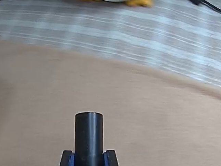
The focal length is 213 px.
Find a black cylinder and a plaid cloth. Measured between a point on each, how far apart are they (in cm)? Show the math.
Black cylinder: pixel (89, 134), depth ≈ 11.6 cm
Plaid cloth: pixel (121, 27), depth ≈ 23.0 cm
Offset in the image plane ≈ 10.9 cm
Depth offset = 23.0 − 11.6 = 11.4 cm
Straight-line distance = √(offset in the image plane² + depth offset²) = √(10.9² + 11.4²) = 15.8 cm
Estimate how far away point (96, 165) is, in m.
0.112
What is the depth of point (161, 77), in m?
0.195
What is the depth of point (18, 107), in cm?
21.4
